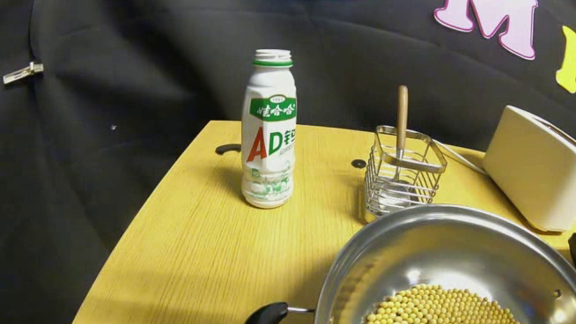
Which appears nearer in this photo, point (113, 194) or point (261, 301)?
point (261, 301)

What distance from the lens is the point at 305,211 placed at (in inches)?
12.86

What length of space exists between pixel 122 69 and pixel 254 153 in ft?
1.475

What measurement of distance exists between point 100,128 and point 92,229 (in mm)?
268

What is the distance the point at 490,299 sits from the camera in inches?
7.72

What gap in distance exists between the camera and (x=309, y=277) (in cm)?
23.5

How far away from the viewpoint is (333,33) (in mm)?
567

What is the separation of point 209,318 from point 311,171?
280mm

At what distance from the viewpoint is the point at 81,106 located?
0.498m

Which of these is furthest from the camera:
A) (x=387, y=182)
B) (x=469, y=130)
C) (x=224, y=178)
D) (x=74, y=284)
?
(x=469, y=130)

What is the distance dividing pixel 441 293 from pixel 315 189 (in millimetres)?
216

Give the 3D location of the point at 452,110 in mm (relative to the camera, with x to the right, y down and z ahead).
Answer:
(432, -179, 664)

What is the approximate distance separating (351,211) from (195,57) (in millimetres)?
468

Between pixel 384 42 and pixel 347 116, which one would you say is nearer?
pixel 384 42

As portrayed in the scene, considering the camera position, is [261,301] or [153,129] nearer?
[261,301]

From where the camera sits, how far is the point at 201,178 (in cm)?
37.2

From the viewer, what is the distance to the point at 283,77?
26.3cm

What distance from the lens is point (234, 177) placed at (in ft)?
1.257

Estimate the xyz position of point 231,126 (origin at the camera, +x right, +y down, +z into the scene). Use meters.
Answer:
(-0.113, -0.085, 0.568)

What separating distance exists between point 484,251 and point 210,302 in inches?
10.17

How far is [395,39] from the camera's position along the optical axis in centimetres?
57.4

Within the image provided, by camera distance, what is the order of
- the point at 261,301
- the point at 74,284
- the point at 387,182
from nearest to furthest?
the point at 261,301 → the point at 387,182 → the point at 74,284

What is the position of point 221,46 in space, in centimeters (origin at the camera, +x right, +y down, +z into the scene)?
(-13.5, -28.4, 54.5)
